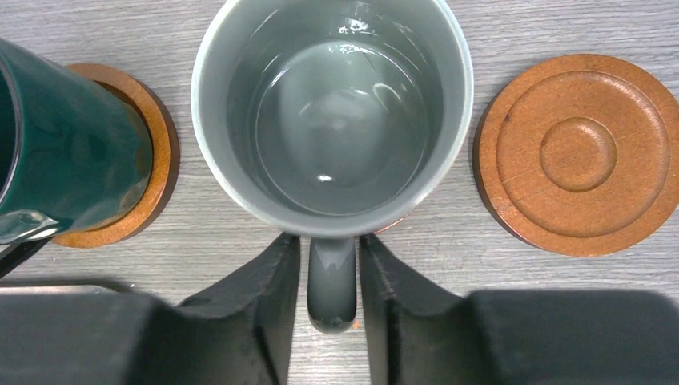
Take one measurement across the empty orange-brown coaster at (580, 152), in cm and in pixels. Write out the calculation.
Physical span ≈ 10.7 cm
Opposite edges: (576, 55), (576, 255)
Span in the image = 255 - 55 = 200 px
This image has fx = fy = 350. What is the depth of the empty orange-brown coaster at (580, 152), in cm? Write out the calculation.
Distance = focal length · physical span / span in the image = 350 · 10.7 / 200 = 18.7 cm
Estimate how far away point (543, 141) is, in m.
0.190
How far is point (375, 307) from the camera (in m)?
0.094
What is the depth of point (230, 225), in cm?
20.7
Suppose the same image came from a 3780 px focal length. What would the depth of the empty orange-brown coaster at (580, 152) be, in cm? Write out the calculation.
Distance = focal length · physical span / span in the image = 3780 · 10.7 / 200 = 202.2 cm
